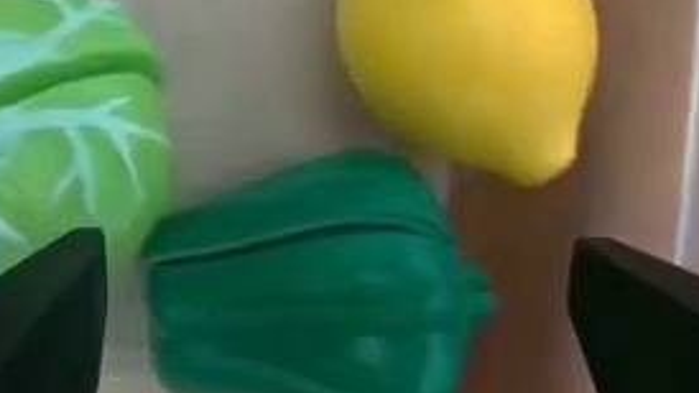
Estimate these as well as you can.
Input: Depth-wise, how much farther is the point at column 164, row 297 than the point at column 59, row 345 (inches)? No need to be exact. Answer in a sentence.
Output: It's 2 inches deeper.
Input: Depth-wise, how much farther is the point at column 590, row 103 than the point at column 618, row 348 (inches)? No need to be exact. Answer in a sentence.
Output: It's 2 inches deeper.
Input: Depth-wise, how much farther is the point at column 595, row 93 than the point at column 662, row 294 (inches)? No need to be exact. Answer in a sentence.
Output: It's 2 inches deeper.
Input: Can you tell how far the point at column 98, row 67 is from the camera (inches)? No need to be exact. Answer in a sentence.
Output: It's about 5 inches away.
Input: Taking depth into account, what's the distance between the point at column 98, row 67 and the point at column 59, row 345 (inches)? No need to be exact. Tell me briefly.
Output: roughly 2 inches
